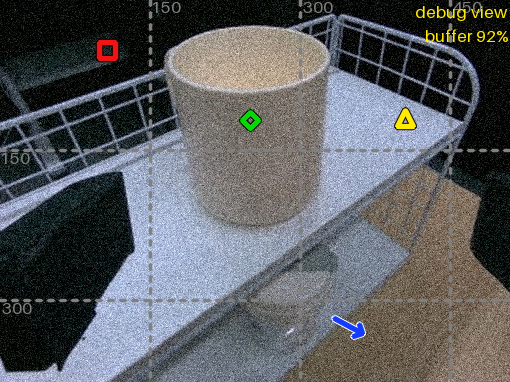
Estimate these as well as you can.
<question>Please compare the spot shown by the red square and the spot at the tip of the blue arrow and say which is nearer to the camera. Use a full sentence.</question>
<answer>Looking at the spot shown by the red square and the spot at the tip of the blue arrow, the camera sits closer to the spot at the tip of the blue arrow.</answer>
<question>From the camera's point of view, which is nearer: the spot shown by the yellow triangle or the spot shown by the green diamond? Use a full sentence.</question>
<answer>From the camera's viewpoint, the closer of the spot shown by the yellow triangle and the spot shown by the green diamond is the spot shown by the green diamond.</answer>
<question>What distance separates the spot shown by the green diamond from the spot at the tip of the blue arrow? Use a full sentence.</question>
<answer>From the spot shown by the green diamond to the spot at the tip of the blue arrow it is 29.8 centimeters.</answer>
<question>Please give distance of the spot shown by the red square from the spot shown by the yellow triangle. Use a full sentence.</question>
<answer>Measured point to point, the spot shown by the red square and the spot shown by the yellow triangle are 184.2 centimeters apart.</answer>
